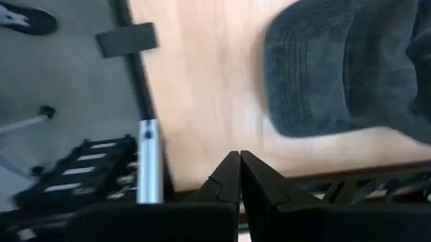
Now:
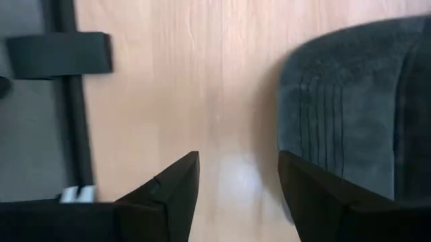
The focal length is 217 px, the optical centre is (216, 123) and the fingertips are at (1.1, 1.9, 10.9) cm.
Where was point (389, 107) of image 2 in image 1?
[340, 52]
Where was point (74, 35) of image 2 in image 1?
[132, 27]
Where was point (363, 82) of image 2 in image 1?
[323, 35]
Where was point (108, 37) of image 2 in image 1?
[153, 25]
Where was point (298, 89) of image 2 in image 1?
[277, 45]
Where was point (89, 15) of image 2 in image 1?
[139, 12]
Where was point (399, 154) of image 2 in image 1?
[346, 84]
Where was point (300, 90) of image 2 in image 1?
[278, 46]
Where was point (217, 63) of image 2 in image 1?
[223, 32]
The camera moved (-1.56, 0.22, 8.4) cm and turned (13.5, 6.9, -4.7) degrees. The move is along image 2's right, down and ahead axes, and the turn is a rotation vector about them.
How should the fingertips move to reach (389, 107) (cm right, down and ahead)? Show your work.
Match in image 1: (340, 52)
Lens distortion: small
With the camera's turn undone = (340, 52) rotated by (-13.5, -6.9, 4.7) degrees = (306, 116)
Shift in x = 306 - 389 = -83 px
Pixels from centre = 306 - 216 = 90 px
Depth = (focal length * move right - pixels from centre * move ahead) / shift = (217 * (-1.56) - 90 * 8.4) / (-83) = (-338.52 - 756) / (-83) = -1094.52 / (-83) = 13.2 cm
Right of the camera ≈ 10.7 cm
Down from the camera ≈ -1.0 cm
From the fingertips = (right, down, depth) - fingertips = (10.7, -1.0, 13.2) - (1.1, 1.9, 10.9) = (9.6, -2.9, 2.3) cm
Between the fingers? no
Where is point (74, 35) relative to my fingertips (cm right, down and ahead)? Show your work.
Match in image 1: (132, 27)
Lens distortion: small
With the camera's turn undone = (132, 27) rotated by (-13.5, -6.9, 4.7) degrees = (114, 73)
Shift in x = 114 - 74 = 40 px
Pixels from centre = 114 - 216 = -102 px
Depth = (focal length * move right - pixels from centre * move ahead) / shift = (217 * (-1.56) - (-102) * 8.4) / 40 = (-338.52 - (-856.8)) / 40 = 518.28 / 40 = 13.0 cm
Right of the camera ≈ -8.7 cm
Down from the camera ≈ -5.3 cm
From the fingertips = (right, down, depth) - fingertips = (-8.7, -5.3, 13.0) - (1.1, 1.9, 10.9) = (-9.8, -7.2, 2.1) cm
Between the fingers? no
